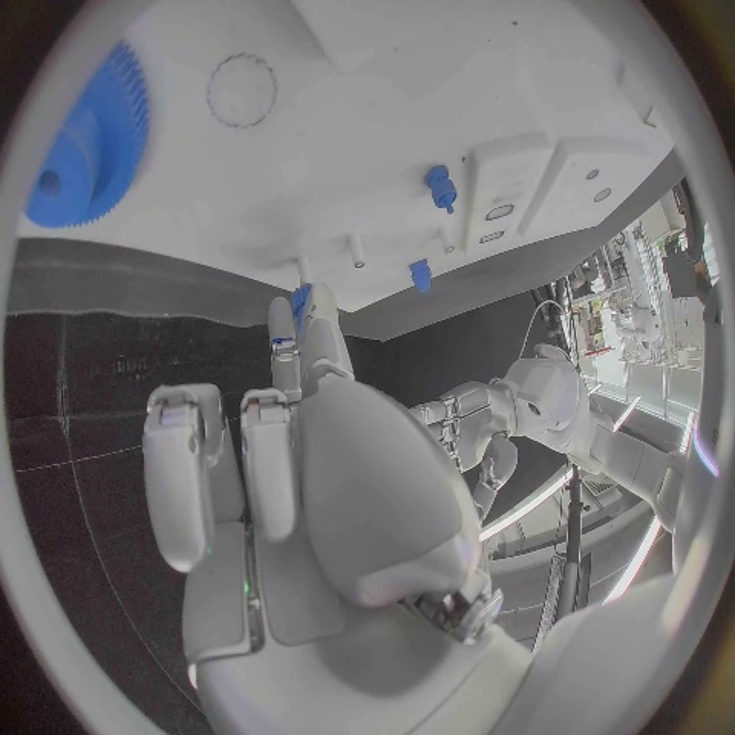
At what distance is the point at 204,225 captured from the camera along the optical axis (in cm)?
8.4

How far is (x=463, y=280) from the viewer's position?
0.32 m

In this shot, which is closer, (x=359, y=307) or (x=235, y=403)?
(x=359, y=307)

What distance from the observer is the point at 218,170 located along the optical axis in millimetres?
61

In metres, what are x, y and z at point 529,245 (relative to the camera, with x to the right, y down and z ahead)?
(0.235, -0.135, 0.212)

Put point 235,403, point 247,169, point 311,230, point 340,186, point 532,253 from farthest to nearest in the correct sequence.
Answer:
point 235,403 → point 532,253 → point 311,230 → point 340,186 → point 247,169

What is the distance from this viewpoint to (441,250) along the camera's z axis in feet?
0.65

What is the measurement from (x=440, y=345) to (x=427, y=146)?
2.838ft

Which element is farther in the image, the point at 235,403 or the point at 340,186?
the point at 235,403

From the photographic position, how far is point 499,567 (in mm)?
2055

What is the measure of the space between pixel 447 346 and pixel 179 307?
91.6cm

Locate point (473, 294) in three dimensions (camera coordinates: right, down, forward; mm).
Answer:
(270, -136, 435)

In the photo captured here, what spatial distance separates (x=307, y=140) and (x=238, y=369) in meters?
0.64

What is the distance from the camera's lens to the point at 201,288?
0.14 meters

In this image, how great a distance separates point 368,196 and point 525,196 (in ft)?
0.42

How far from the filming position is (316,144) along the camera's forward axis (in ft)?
0.23

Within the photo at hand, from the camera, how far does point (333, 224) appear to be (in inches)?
4.92

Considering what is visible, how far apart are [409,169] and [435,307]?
1.333ft

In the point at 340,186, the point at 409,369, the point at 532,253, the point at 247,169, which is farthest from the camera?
the point at 409,369

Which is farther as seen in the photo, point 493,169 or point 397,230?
point 397,230

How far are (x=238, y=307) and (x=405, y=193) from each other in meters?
0.18

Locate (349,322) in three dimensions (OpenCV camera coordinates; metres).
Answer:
(-0.019, -0.068, 0.390)

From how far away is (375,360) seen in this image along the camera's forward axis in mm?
986
